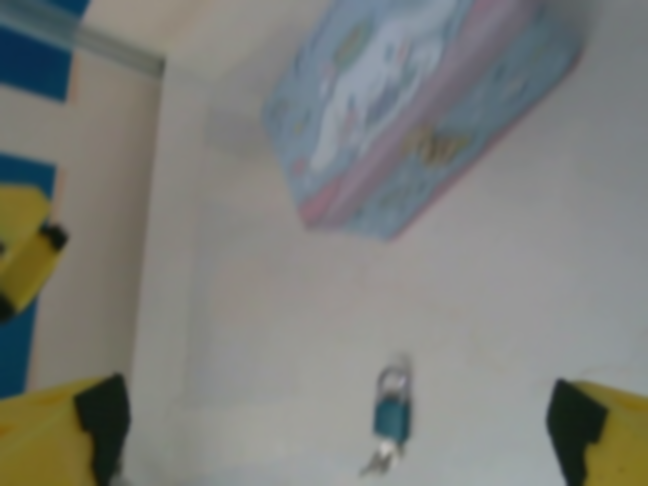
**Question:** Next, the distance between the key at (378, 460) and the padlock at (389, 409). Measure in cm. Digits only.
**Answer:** 4.2

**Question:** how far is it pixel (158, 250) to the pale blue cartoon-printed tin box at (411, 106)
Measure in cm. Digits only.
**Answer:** 54.3

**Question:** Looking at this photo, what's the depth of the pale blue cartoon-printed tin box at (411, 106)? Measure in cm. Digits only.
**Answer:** 21.7

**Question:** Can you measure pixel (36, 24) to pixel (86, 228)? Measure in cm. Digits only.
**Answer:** 34.0

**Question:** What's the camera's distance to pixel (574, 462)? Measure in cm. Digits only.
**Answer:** 8.4

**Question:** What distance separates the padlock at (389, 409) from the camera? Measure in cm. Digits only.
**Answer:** 28.2

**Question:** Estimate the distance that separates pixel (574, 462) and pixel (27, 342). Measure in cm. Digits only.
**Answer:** 76.8

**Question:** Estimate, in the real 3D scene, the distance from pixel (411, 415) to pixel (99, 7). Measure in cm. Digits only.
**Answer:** 77.5

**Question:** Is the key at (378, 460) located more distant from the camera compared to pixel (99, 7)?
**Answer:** Nope

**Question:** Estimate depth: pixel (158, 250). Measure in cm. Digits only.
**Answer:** 66.4

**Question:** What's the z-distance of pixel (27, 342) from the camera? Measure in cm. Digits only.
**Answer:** 65.6

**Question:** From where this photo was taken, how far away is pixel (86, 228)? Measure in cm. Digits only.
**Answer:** 73.0

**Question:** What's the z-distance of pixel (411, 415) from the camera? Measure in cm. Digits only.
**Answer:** 27.9

